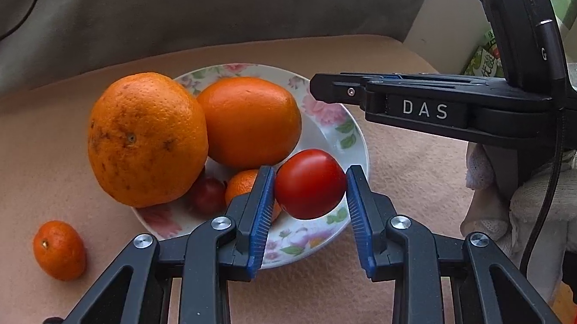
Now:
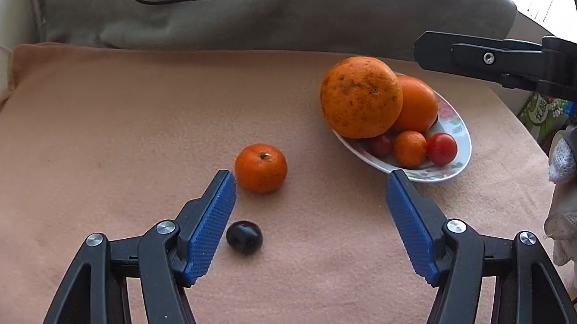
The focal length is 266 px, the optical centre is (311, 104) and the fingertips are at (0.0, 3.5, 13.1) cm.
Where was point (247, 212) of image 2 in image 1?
[63, 301]
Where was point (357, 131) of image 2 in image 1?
[134, 201]
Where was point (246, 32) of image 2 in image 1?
[62, 57]
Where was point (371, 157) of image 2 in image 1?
[190, 220]
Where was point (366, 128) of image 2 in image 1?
[142, 197]
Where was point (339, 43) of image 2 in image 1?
[180, 37]
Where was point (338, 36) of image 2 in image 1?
[173, 29]
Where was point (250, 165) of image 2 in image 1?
[39, 255]
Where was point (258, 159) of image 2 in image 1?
[42, 248]
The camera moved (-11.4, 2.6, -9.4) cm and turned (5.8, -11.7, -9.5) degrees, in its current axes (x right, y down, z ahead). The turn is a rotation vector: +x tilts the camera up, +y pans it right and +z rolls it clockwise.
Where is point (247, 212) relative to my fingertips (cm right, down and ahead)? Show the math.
In image 1: (63, 301)
Lens distortion: too large to triangulate
Depth ~ 18.5 cm
Right of the camera ~ -4.8 cm
Down from the camera ~ 8.1 cm
From the fingertips = (right, down, depth) - fingertips = (-4.8, 8.1, 18.5) - (0.0, 3.5, 13.1) = (-4.8, 4.6, 5.4) cm
Between the fingers? no
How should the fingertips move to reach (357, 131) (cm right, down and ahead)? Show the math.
In image 1: (134, 201)
Lens distortion: too large to triangulate
Depth ~ 21.3 cm
Right of the camera = (x - centre x) * depth / focal length = (357 - 311) * 21.3 / 266 = 3.7 cm
Down from the camera = (y - centre y) * depth / focal length = (131 - 104) * 21.3 / 266 = 2.2 cm
From the fingertips = (right, down, depth) - fingertips = (3.7, 2.2, 21.3) - (0.0, 3.5, 13.1) = (3.7, -1.3, 8.2) cm
Between the fingers? no
